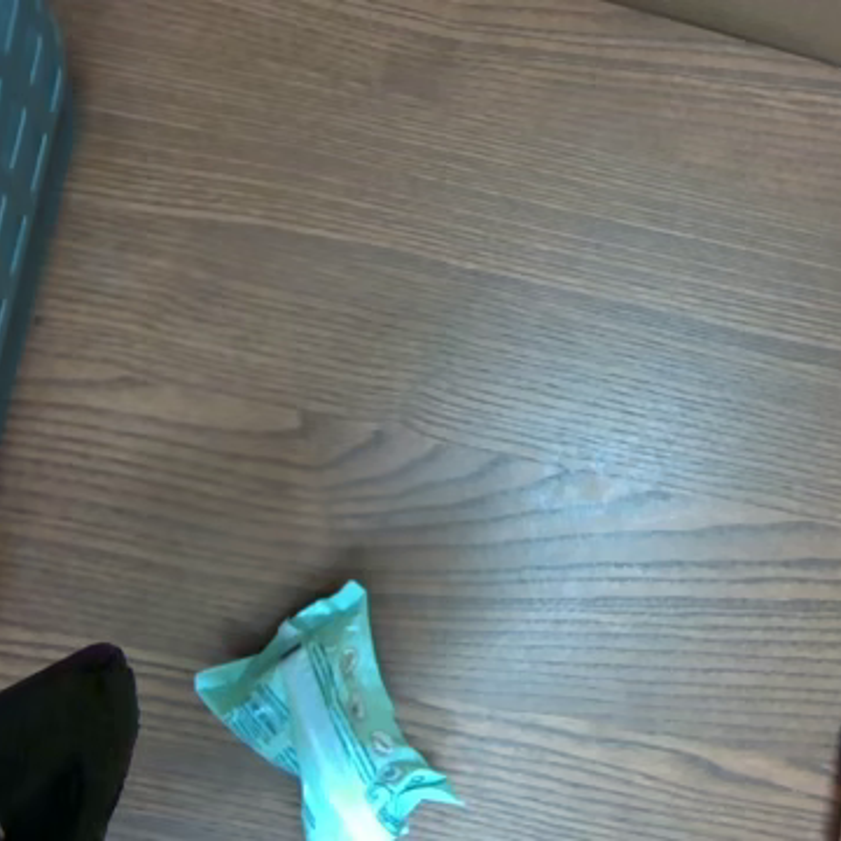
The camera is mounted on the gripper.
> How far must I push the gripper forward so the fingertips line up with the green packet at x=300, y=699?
16.0 cm.
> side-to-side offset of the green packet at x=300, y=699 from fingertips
Left: 9.2 cm.
